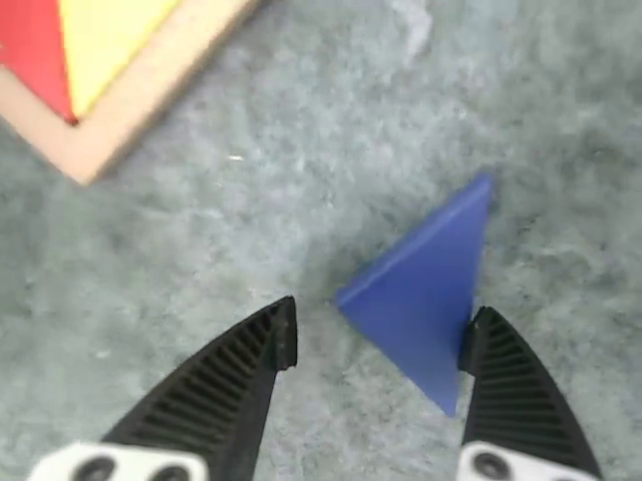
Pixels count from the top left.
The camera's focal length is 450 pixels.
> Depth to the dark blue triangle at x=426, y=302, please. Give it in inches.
4.9 inches
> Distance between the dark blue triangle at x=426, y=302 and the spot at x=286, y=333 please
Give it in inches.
1.6 inches
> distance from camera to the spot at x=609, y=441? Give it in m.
0.148 meters
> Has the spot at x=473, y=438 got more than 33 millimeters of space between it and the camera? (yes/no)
yes
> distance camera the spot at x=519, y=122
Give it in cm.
12.1 centimeters
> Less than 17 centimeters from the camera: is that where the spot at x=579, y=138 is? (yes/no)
yes
